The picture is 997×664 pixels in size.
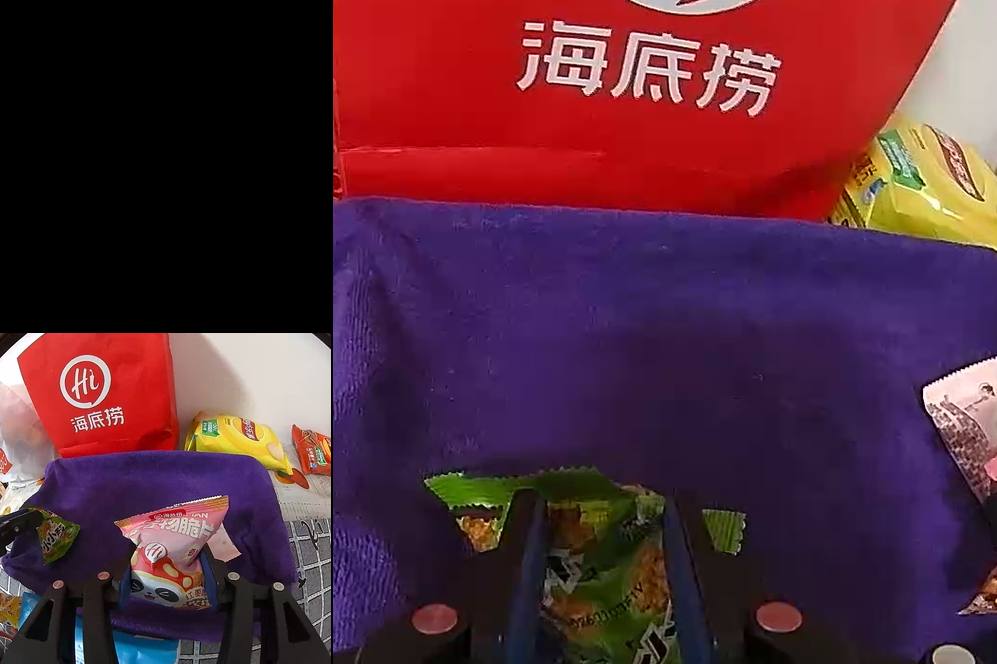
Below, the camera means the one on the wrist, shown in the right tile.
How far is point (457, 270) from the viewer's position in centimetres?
19.1

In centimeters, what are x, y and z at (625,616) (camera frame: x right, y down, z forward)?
(-0.8, 6.6, 12.4)

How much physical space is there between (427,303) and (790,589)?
0.502 ft

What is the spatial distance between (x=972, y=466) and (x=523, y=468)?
0.605ft

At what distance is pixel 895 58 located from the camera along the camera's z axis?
20.6cm

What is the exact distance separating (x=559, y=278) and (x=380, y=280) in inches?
2.56

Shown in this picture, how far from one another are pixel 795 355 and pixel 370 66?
19.5cm

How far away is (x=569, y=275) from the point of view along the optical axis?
21.1 centimetres

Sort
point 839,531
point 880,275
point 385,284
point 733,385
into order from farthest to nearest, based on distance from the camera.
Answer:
point 880,275 > point 733,385 > point 839,531 > point 385,284

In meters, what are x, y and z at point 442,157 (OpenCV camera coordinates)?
(-0.080, -0.065, 0.196)

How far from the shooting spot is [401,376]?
161mm

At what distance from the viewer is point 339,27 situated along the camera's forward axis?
0.145m

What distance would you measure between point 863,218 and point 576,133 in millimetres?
158

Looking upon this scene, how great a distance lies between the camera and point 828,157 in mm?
241

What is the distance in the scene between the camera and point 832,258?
25.4cm

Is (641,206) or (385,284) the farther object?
(641,206)

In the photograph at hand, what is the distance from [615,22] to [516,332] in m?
0.114

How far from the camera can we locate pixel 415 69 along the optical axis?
167mm

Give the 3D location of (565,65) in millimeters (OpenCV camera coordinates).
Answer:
(-32, -92, 183)

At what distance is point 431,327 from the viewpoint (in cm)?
18.2

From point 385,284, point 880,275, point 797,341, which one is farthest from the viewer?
point 880,275

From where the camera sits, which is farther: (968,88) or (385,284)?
(968,88)

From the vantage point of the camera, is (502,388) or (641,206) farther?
(641,206)
